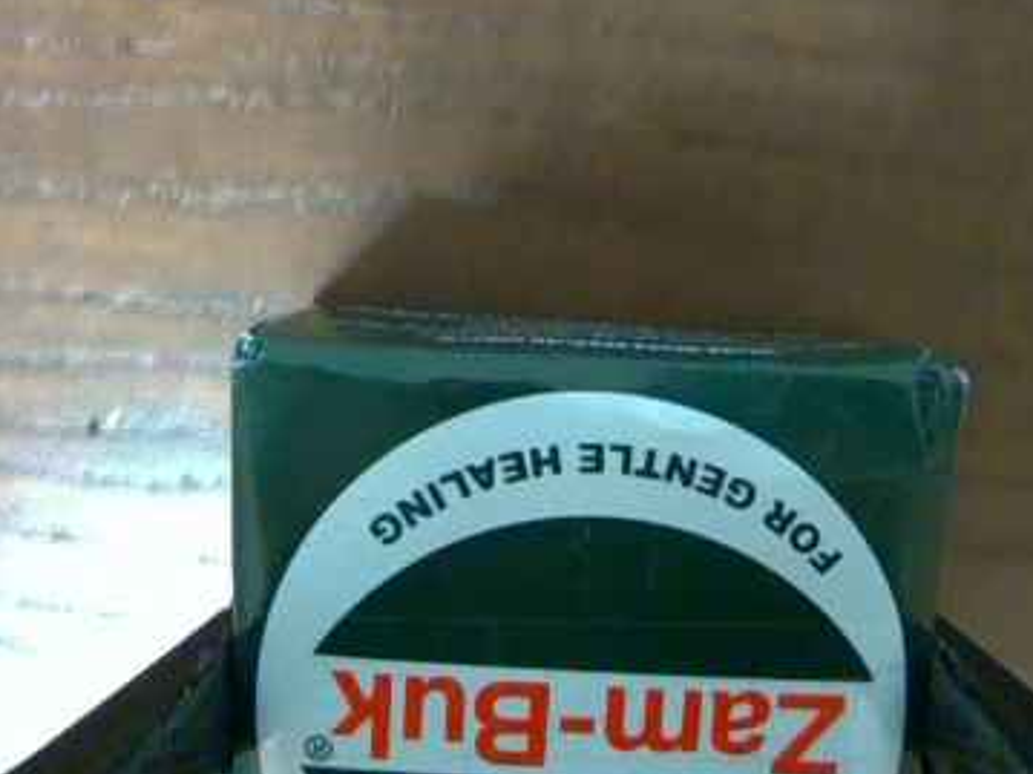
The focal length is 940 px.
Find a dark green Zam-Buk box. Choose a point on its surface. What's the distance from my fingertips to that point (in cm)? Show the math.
Where the fingertips would meet: at (579, 687), depth: about 9.5 cm
Dark green Zam-Buk box: at (585, 522), depth: about 7.5 cm
Ahead = object depth - fingertip depth = 7.5 - 9.5 = -2.0 cm
Right of the fingertips: about 0.1 cm
Down from the fingertips: about -2.1 cm
Straight-line distance = sqrt(ahead^2 + right^2 + down^2) = sqrt((-2.0)^2 + 0.1^2 + (-2.1)^2) = 2.9 cm
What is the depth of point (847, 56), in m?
0.100
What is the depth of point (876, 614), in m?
0.077
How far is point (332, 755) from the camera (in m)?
0.076
